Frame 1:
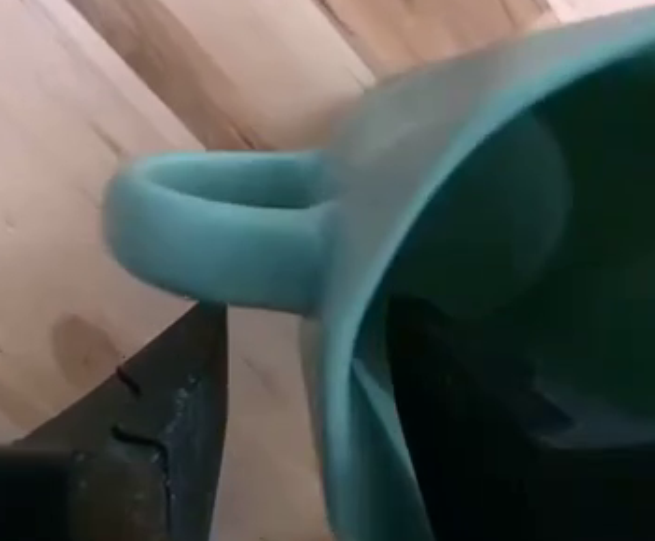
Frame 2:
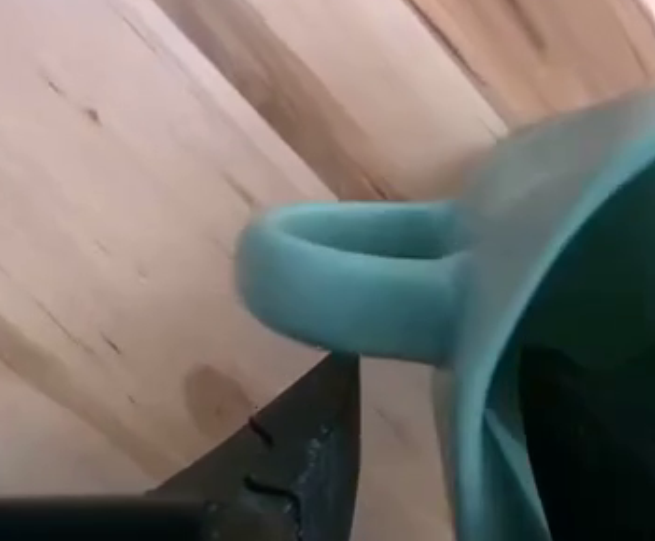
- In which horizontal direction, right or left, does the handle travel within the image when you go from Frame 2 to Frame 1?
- left
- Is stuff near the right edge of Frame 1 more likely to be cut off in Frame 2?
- yes
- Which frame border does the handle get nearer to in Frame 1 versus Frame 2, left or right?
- left
